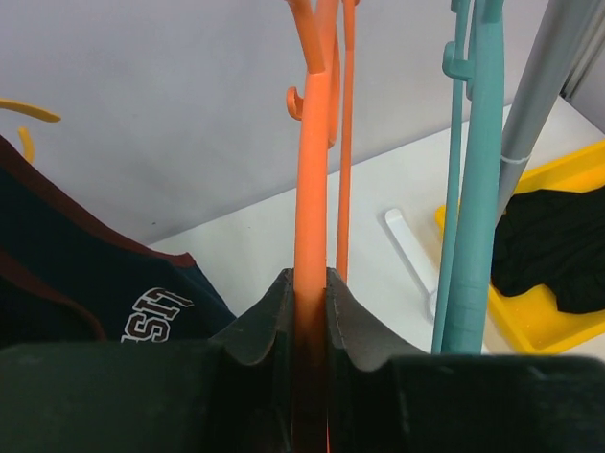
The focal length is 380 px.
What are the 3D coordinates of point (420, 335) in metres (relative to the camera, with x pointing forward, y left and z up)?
(0.544, -0.173, -0.160)

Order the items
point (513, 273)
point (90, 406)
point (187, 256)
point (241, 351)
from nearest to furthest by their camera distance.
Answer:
point (90, 406)
point (241, 351)
point (187, 256)
point (513, 273)

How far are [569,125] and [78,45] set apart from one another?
799 mm

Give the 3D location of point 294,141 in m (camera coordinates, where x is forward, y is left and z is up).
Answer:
(0.634, 0.013, 0.144)

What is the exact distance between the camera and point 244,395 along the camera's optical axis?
49 mm

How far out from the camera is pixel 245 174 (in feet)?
2.168

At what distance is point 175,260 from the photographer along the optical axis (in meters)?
0.393

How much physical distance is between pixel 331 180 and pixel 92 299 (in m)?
0.483

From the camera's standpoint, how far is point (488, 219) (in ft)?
0.385

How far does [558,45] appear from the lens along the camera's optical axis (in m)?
0.165

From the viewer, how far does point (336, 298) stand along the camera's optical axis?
4.27 inches

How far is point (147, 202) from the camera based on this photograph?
2.078ft

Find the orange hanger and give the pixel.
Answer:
(311, 180)

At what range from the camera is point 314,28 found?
12.5 centimetres

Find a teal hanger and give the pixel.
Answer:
(474, 190)

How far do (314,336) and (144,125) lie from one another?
49.4 cm

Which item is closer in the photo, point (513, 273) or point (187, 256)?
point (187, 256)

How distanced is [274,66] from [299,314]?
467 mm

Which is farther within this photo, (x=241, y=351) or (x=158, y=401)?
(x=241, y=351)
